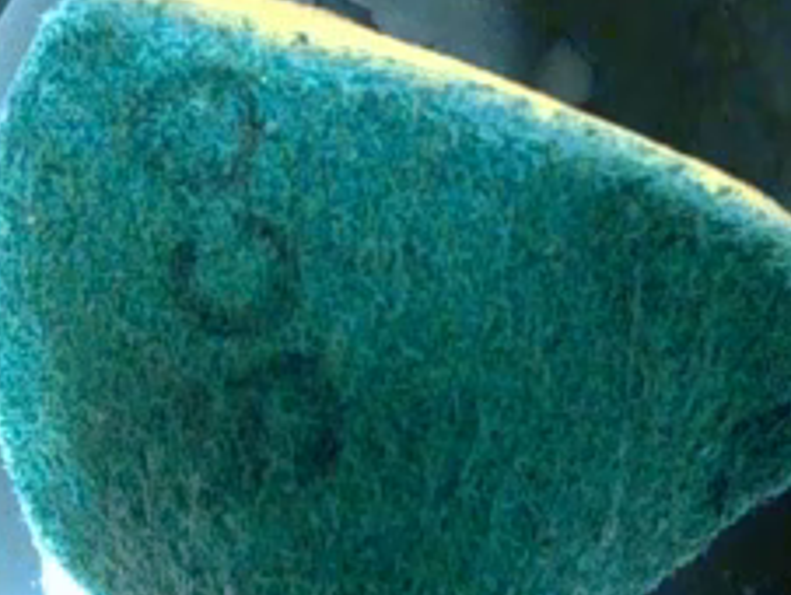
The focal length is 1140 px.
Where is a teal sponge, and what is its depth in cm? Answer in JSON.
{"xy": [418, 348], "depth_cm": 6.8}
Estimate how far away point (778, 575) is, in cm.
20.5
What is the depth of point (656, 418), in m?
0.071
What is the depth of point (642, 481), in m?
0.073
